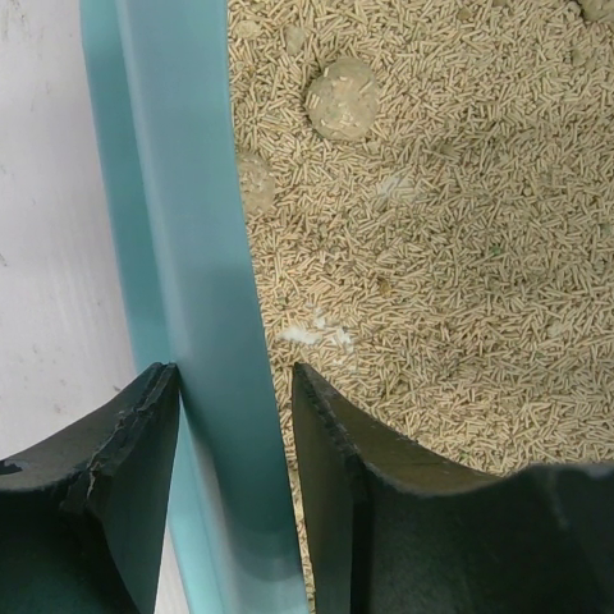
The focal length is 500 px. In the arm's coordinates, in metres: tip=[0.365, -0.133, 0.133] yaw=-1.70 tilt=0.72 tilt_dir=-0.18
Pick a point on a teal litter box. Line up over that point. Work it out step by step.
Teal litter box: pixel (155, 54)
Spot straight below the gripper: (234, 372)
Error right in the image ≈ -0.016 m
Error up in the image ≈ 0.075 m
Image right, in the arm's axes = (cos(yaw), sin(yaw)) = (cos(-1.70), sin(-1.70)) = (-0.129, -0.992)
Image up, in the arm's axes = (-sin(yaw), cos(yaw)) = (0.992, -0.129)
Move = error right × image right + error up × image up = -0.016 × (-0.129, -0.992) + 0.075 × (0.992, -0.129) = (0.076, 0.006) m
Goal = tip + move = (0.365, -0.133) + (0.076, 0.006) = (0.441, -0.127) m
Length of the move = √(0.076² + 0.006²) = 0.076 m
Already lined up (within 0.02 m)? 0.076 ≥ 0.02, so no
